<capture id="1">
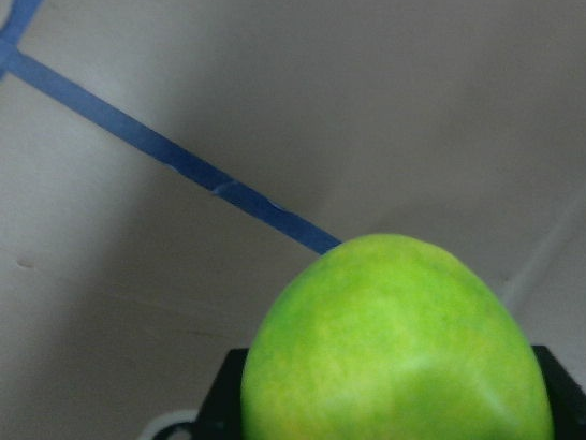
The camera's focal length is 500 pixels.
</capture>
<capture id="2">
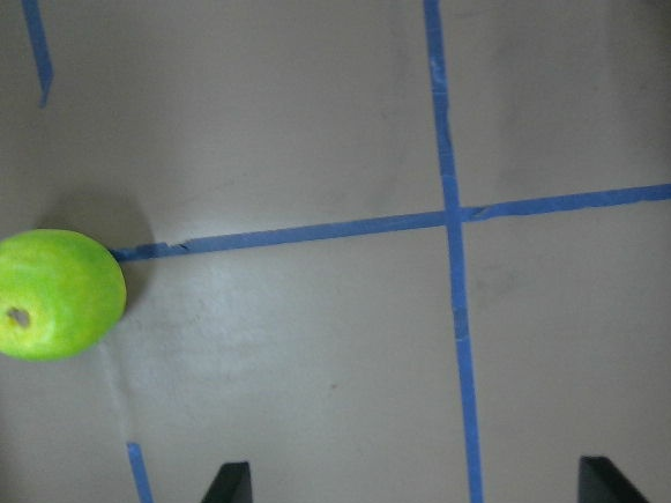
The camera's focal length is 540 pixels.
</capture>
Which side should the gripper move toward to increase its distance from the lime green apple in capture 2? right
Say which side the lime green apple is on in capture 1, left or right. right
